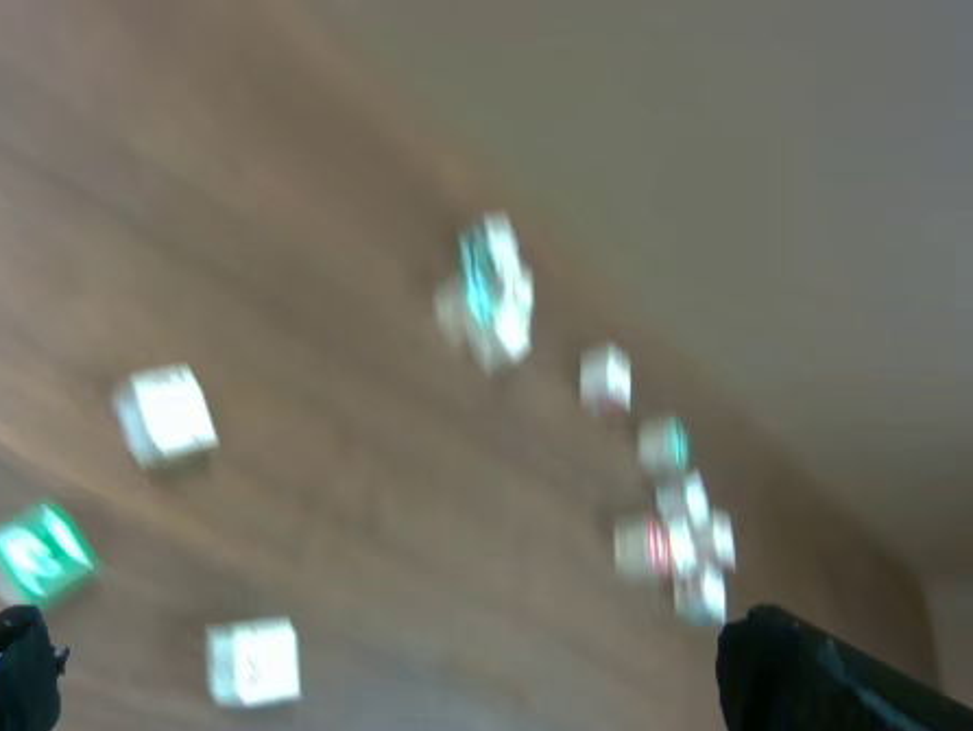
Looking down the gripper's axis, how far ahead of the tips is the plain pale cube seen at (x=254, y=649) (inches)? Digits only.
6.2
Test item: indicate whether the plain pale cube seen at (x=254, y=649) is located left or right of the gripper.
left
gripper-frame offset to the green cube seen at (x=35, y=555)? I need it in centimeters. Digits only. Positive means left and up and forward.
13.6, -10.1, 14.1
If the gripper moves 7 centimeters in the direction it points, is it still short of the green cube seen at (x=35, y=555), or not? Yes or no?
yes
